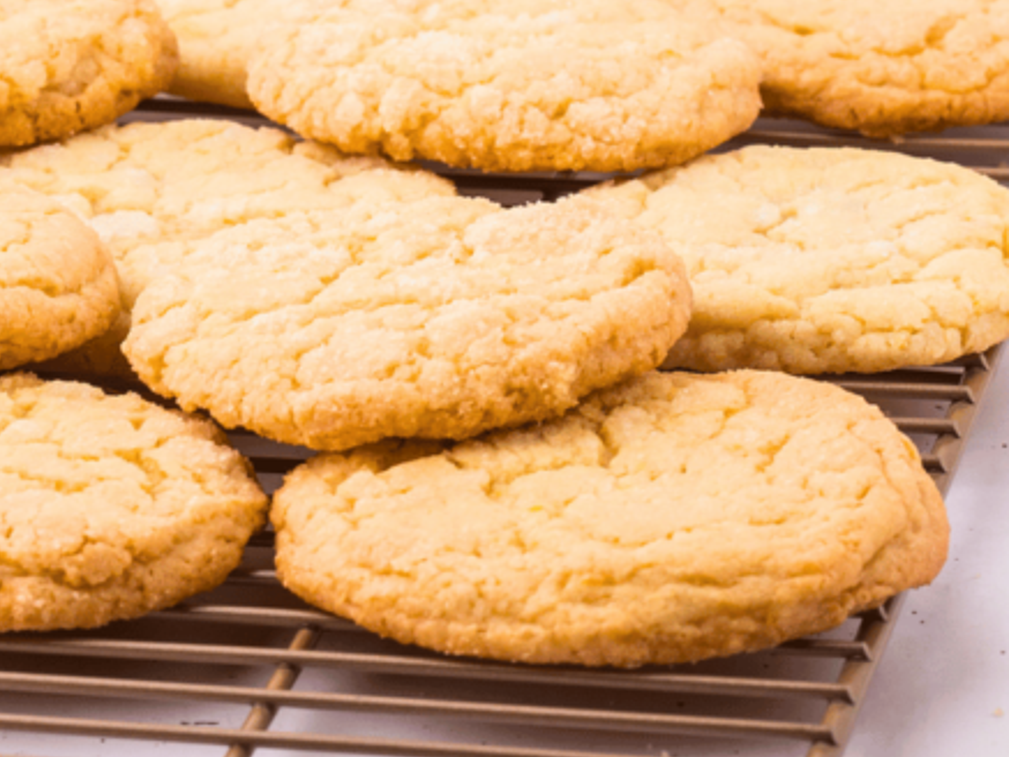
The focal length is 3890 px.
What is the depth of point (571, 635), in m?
0.474
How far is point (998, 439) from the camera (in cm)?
53.7
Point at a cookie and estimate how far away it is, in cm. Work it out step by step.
Location: (624, 525)
Edges: (280, 557), (940, 501)
Size in pixels = √((940 − 280)² + (557 − 501)²) = 662 px
Real size ≈ 8.3 cm
Depth = focal length × real size ÷ size in pixels = 3890 × 8.3 ÷ 662 = 48.8 cm
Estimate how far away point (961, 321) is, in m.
0.530
